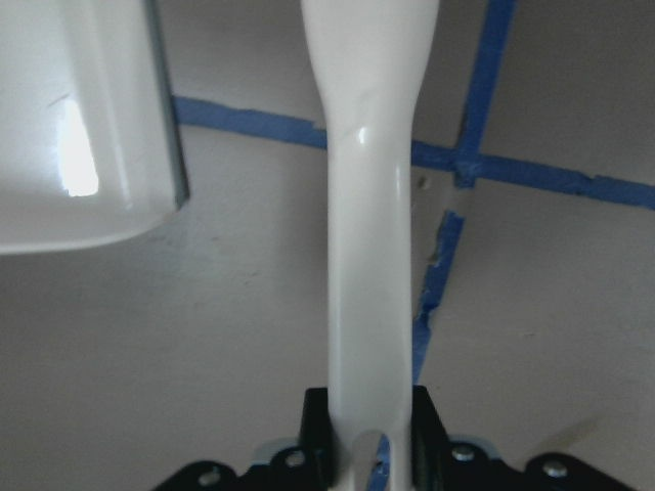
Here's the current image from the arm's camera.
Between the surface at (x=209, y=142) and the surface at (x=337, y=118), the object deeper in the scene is the surface at (x=209, y=142).
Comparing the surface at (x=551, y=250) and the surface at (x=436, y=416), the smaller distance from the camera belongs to the surface at (x=436, y=416).
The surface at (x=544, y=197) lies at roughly 20.4cm from the camera.
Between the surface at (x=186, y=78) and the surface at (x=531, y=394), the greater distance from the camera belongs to the surface at (x=531, y=394).
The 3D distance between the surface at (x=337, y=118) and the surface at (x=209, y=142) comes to 8.0cm.
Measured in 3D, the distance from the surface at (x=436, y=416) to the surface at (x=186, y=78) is 15.1cm.
